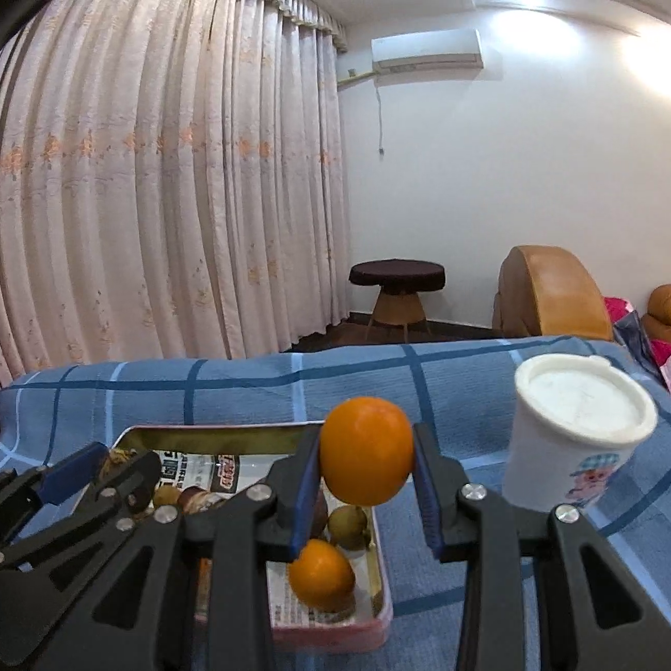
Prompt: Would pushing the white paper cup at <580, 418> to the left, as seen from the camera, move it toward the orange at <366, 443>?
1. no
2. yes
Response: 2

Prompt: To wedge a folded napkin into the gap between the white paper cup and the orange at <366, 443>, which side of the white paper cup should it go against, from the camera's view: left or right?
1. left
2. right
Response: 1

